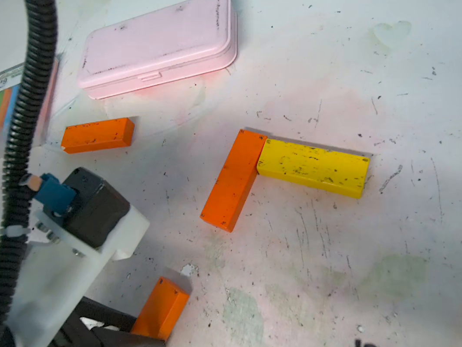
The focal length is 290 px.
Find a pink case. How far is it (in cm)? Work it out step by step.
Pixel: (160, 43)
Edge pixels: (145, 13), (168, 82)
Span in the image = sqrt((168 - 145)^2 + (82 - 13)^2) = 73 px
Actual span ≈ 9.0 cm
Distance from the camera = focal length * actual span / span in the image = 290 * 9.0 / 73 = 35.8 cm
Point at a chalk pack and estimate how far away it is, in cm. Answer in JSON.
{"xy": [0, 113], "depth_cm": 41.1}
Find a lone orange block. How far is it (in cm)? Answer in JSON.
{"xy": [97, 136], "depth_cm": 34.3}
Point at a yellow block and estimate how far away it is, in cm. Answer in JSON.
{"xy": [312, 166], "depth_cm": 24.9}
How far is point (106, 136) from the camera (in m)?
0.34
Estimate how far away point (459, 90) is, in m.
0.25
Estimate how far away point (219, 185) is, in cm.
26.9
